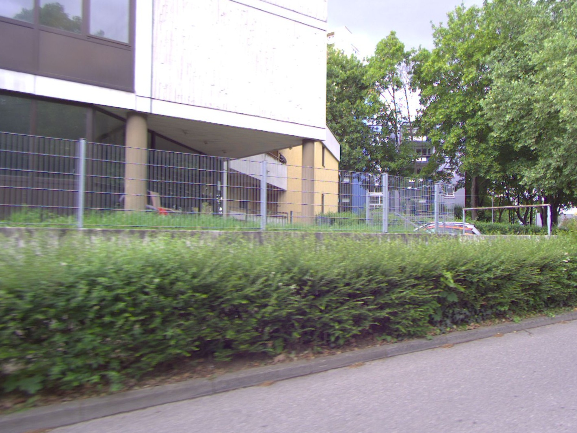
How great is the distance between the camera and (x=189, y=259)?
3.57m

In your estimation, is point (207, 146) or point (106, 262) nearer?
point (106, 262)

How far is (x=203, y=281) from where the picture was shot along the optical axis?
143 inches

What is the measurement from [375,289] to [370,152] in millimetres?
32208

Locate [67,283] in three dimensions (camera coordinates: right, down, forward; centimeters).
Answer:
(-171, 50, 321)

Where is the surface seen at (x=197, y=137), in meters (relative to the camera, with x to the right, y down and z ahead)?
(-2.37, -1.99, 10.80)

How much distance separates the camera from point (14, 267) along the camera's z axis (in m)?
3.17

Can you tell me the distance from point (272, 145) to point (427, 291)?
7.41 meters

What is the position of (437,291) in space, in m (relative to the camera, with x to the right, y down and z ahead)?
(1.93, 0.94, 5.07)

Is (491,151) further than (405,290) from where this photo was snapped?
Yes

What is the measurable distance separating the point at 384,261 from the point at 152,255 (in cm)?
253

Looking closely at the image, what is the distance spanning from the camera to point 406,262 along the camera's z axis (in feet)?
15.7

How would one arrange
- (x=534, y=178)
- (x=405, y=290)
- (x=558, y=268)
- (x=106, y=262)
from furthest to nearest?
(x=534, y=178) > (x=558, y=268) > (x=405, y=290) > (x=106, y=262)

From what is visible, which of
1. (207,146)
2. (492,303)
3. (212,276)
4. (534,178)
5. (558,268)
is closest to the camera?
(212,276)

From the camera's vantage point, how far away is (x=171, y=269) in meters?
3.63

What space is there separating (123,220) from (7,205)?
2.98 metres

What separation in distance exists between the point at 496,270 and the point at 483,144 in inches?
1140

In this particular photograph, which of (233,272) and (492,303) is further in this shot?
(492,303)

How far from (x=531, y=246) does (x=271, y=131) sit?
6169 millimetres

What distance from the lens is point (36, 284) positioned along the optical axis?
311cm

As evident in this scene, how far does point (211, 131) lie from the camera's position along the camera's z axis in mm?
10181

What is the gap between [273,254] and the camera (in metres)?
4.09

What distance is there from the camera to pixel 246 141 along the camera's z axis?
1113 centimetres
